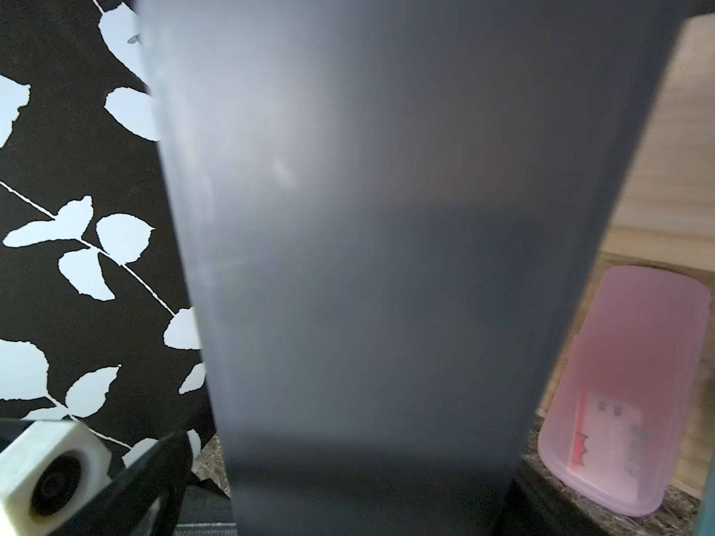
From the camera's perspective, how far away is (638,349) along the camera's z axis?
11.42 inches

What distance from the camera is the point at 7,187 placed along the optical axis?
347 mm

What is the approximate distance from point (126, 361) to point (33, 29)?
1.539 ft

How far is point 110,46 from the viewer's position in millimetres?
393

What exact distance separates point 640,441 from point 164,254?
25.18 inches

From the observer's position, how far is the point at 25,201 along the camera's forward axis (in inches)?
14.22

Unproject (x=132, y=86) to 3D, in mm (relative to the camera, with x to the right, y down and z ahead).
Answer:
(-339, -254, 423)

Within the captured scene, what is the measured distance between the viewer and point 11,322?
1.241 ft

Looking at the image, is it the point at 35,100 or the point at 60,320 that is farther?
the point at 60,320

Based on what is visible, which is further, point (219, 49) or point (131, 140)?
point (131, 140)

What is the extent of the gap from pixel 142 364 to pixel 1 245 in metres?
0.275

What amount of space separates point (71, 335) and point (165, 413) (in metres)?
0.244

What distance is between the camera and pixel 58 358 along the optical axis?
1.409 ft

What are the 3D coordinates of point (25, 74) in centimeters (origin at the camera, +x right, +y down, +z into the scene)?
(-41.7, -22.7, 33.8)

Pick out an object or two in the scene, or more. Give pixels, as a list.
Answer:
- black case (388, 232)

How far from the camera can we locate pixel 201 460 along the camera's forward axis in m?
0.599

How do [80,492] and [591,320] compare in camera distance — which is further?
[591,320]

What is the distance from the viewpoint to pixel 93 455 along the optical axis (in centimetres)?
11.1
